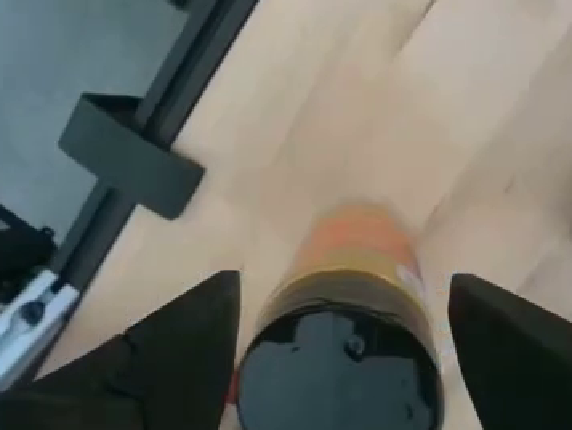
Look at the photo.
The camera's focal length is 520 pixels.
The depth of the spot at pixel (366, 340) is 9.5 cm.
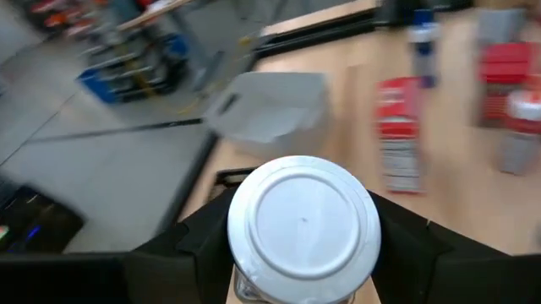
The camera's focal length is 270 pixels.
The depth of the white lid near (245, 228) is 7.7 cm.
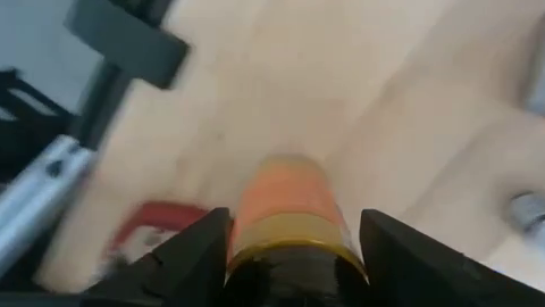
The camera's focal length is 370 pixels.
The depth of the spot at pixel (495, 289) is 6.1 cm.
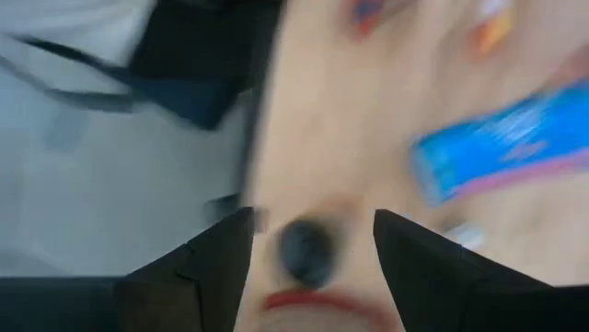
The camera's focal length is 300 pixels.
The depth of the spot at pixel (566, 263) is 23.4 cm.
